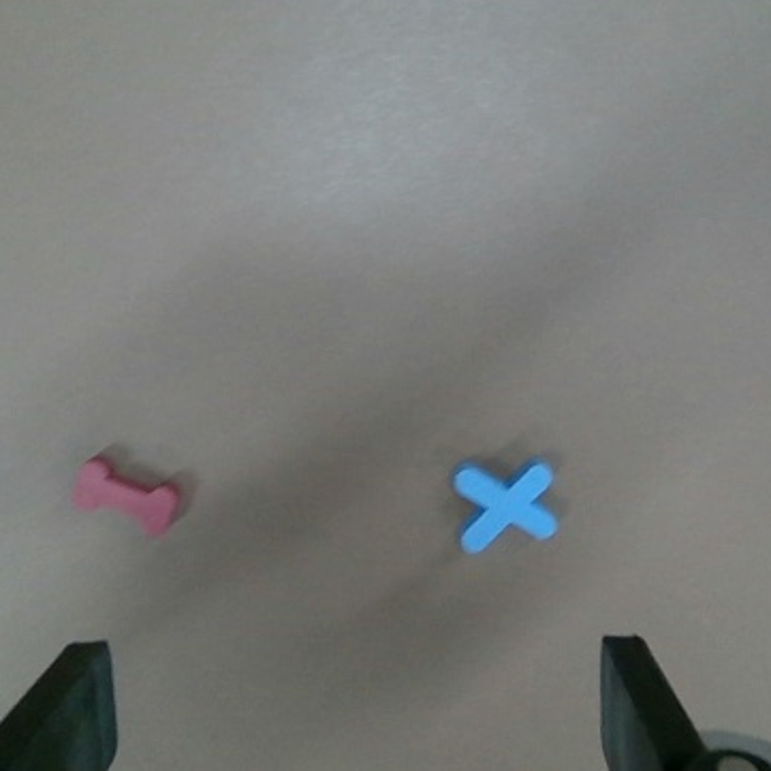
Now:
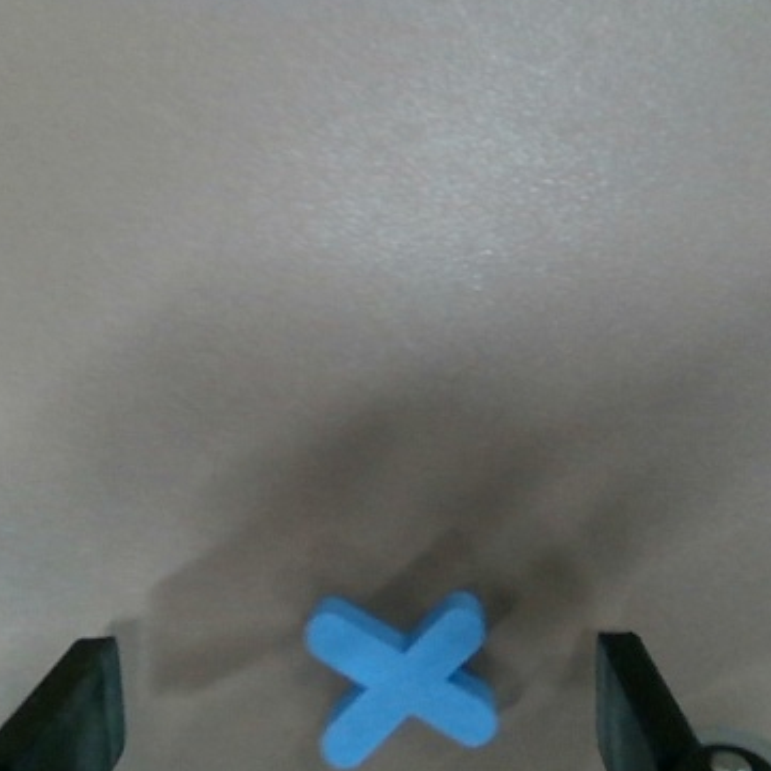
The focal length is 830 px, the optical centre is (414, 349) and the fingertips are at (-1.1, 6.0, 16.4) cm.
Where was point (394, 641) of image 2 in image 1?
[500, 484]
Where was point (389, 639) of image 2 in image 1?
[498, 483]
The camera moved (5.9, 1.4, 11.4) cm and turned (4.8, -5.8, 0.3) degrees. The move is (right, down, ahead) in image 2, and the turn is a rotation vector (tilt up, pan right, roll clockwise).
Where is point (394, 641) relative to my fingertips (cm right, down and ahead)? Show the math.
In image 1: (500, 484)
Lens distortion: small
Without the rotation = (500, 484) rotated by (-4.8, 5.8, -0.3) degrees = (589, 559)
Parallax in x = 589 - 394 = 195 px
Pixels from centre = 589 - 414 = 175 px
Depth = (focal length * move right - pixels from centre * move ahead) / parallax = (830 * 5.9 - 175 * 11.4) / 195 = (4897 - 1995) / 195 = 2902 / 195 = 14.9 cm
Right of the camera = (x - centre x) * depth / focal length = (394 - 414) * 14.9 / 830 = -0.4 cm
Down from the camera = (y - centre y) * depth / focal length = (641 - 349) * 14.9 / 830 = 5.2 cm
Offset = (right, down, depth) - fingertips = (-0.4, 5.2, 14.9) - (-1.1, 6.0, 16.4) = (0.7, -0.8, -1.5) cm
Between the fingers? yes
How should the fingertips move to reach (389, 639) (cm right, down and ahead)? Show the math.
In image 1: (498, 483)
Lens distortion: small
Without the rotation = (498, 483) rotated by (-4.8, 5.8, -0.3) degrees = (587, 558)
Parallax in x = 587 - 389 = 198 px
Pixels from centre = 587 - 414 = 173 px
Depth = (focal length * move right - pixels from centre * move ahead) / parallax = (830 * 5.9 - 173 * 11.4) / 198 = (4897 - 1972.2) / 198 = 2924.8 / 198 = 14.8 cm
Right of the camera = (x - centre x) * depth / focal length = (389 - 414) * 14.8 / 830 = -0.4 cm
Down from the camera = (y - centre y) * depth / focal length = (639 - 349) * 14.8 / 830 = 5.2 cm
Offset = (right, down, depth) - fingertips = (-0.4, 5.2, 14.8) - (-1.1, 6.0, 16.4) = (0.7, -0.8, -1.6) cm
Between the fingers? yes
